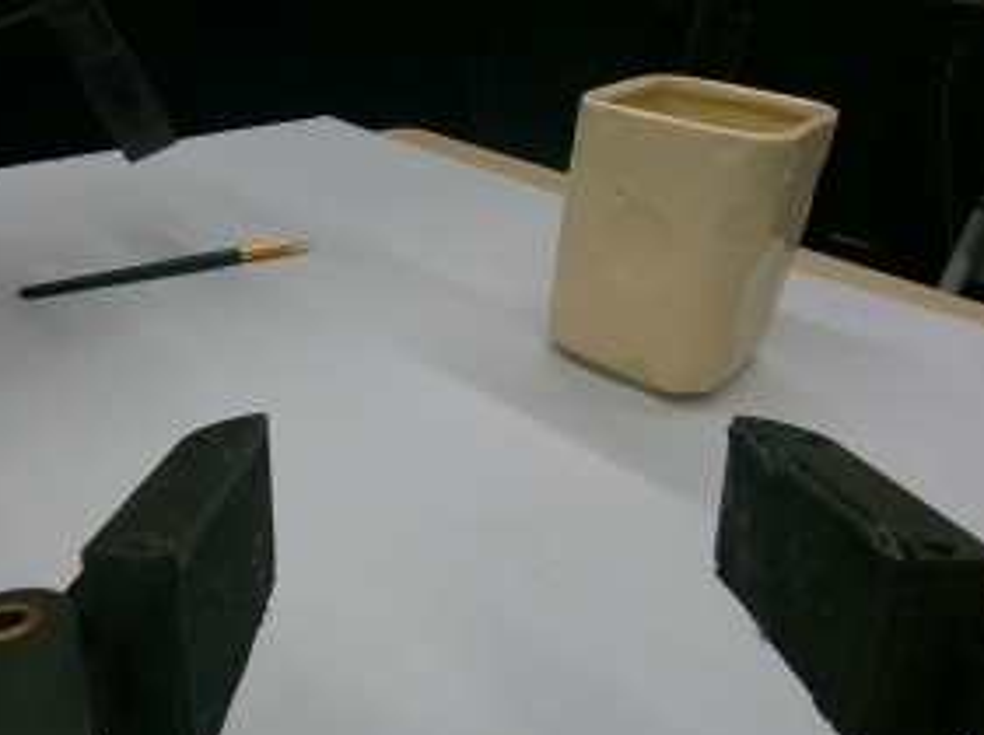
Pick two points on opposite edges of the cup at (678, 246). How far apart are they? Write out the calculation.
Real size ≈ 13.4 cm
Endpoints: (647, 385), (715, 81)
Size in pixels = √((715 - 647)² + (385 - 81)²) = 312 px
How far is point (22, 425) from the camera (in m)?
0.282
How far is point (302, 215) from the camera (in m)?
0.476
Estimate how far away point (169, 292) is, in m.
0.378
